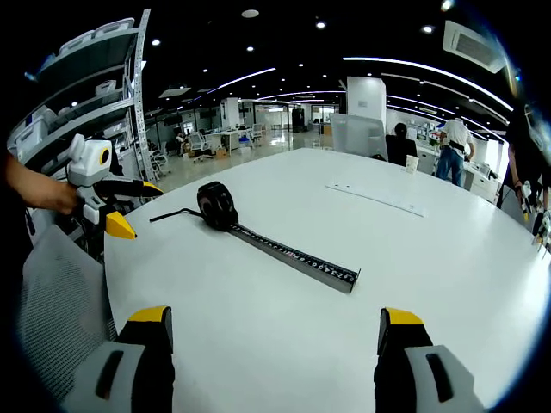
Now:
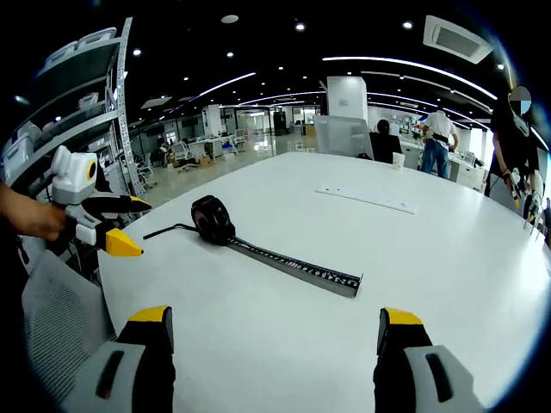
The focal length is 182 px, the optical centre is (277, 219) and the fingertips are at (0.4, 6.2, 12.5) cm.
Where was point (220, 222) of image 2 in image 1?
[224, 208]
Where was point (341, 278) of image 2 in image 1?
[338, 272]
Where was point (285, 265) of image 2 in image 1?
[283, 254]
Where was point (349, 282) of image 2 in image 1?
[346, 277]
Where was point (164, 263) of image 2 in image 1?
[168, 247]
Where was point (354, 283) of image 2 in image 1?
[350, 278]
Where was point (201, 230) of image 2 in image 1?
[206, 215]
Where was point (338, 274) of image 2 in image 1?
[335, 268]
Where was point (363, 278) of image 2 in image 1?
[360, 274]
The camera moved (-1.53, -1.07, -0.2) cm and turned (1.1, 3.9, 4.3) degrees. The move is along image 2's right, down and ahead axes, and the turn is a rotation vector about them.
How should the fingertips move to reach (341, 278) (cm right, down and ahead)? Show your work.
Same point in image 1: (338, 272)
Lens distortion: too large to triangulate
Depth ≈ 22.4 cm
Right of the camera ≈ 8.5 cm
Down from the camera ≈ 7.9 cm
From the fingertips = (right, down, depth) - fingertips = (8.5, 7.9, 22.4) - (0.4, 6.2, 12.5) = (8.1, 1.7, 9.9) cm
Between the fingers? no
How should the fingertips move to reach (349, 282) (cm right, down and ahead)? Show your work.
Same point in image 1: (346, 277)
Lens distortion: too large to triangulate
Depth ≈ 21.4 cm
Right of the camera ≈ 9.4 cm
Down from the camera ≈ 8.2 cm
From the fingertips = (right, down, depth) - fingertips = (9.4, 8.2, 21.4) - (0.4, 6.2, 12.5) = (9.0, 2.0, 8.9) cm
Between the fingers? no
